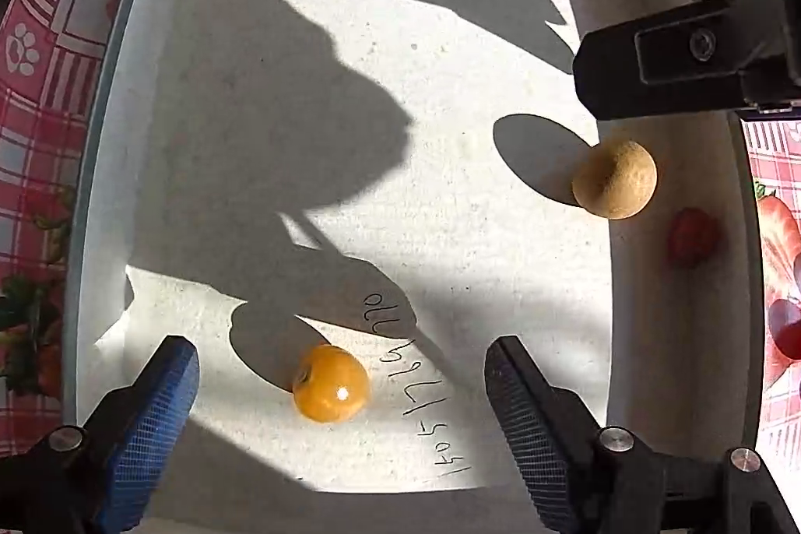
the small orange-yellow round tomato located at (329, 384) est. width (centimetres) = 2
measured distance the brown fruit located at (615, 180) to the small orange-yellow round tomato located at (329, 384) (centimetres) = 10
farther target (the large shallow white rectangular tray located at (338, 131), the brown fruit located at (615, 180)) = large shallow white rectangular tray
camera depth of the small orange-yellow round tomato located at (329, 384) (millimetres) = 124
